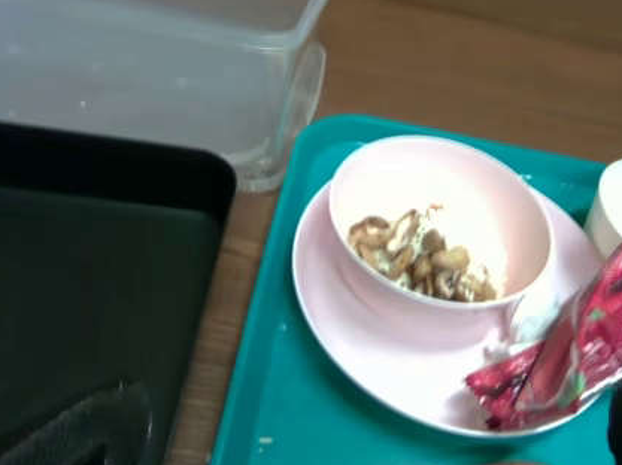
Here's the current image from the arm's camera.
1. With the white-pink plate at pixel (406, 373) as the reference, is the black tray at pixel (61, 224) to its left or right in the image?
left
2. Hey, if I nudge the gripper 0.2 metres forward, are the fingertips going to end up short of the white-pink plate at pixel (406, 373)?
nope
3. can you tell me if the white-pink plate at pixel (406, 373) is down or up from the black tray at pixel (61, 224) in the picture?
down
